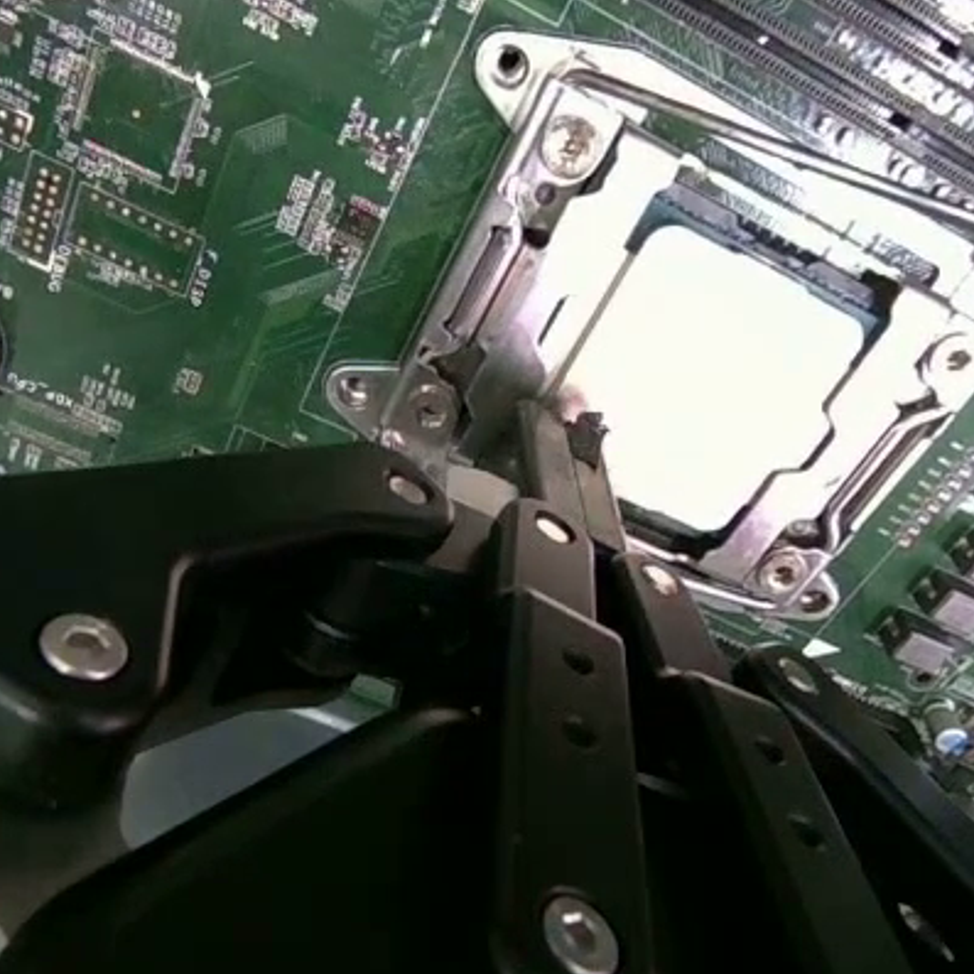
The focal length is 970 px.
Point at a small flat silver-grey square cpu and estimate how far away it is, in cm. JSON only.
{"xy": [727, 379], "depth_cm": 15.1}
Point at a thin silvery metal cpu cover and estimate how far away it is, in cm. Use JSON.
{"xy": [960, 374], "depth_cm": 15.1}
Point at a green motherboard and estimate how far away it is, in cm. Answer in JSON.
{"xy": [50, 209], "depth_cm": 14.9}
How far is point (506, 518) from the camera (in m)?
0.12
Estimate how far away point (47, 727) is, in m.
0.07
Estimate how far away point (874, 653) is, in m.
0.19
